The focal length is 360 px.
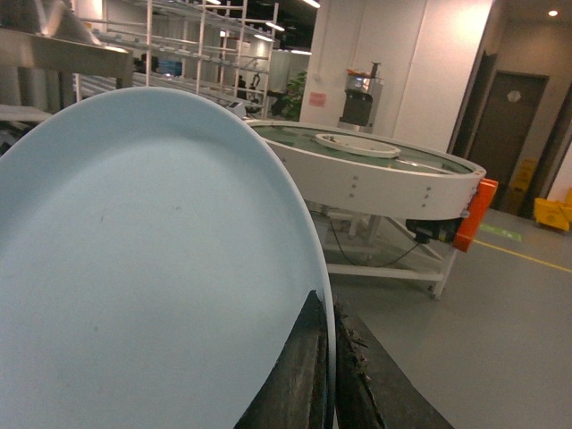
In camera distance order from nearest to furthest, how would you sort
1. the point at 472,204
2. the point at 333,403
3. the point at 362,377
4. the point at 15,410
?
the point at 362,377
the point at 333,403
the point at 15,410
the point at 472,204

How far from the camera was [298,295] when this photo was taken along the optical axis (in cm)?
10.9

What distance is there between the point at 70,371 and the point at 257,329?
0.07 m

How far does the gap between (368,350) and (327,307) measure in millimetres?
15

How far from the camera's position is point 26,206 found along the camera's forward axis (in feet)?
0.52

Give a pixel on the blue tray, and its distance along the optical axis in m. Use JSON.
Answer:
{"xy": [134, 268], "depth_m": 0.133}

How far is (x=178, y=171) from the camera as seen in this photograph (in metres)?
0.14

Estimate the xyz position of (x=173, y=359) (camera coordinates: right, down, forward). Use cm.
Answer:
(-3.8, 4.5, 11.7)

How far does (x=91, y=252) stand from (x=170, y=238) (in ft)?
0.12

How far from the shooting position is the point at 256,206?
122mm

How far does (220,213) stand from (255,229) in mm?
16

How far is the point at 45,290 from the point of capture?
0.464ft

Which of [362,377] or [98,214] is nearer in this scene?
[362,377]

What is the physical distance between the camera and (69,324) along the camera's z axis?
0.14m

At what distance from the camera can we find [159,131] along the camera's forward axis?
0.14 m

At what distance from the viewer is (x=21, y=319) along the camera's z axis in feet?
0.46

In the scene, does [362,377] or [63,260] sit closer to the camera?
[362,377]

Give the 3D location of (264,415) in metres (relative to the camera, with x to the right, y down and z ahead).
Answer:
(-0.005, 0.033, 0.060)
